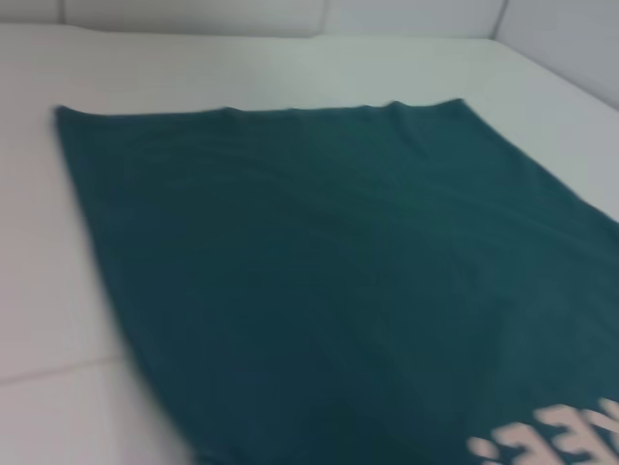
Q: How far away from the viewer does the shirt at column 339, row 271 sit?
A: 47.9 cm.
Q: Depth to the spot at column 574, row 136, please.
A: 83.3 cm.
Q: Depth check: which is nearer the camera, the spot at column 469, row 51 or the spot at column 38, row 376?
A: The spot at column 38, row 376.
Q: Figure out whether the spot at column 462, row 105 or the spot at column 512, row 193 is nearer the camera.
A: The spot at column 512, row 193.
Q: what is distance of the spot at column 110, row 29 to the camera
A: 82.6 cm.
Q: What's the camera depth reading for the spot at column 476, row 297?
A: 48.6 cm.
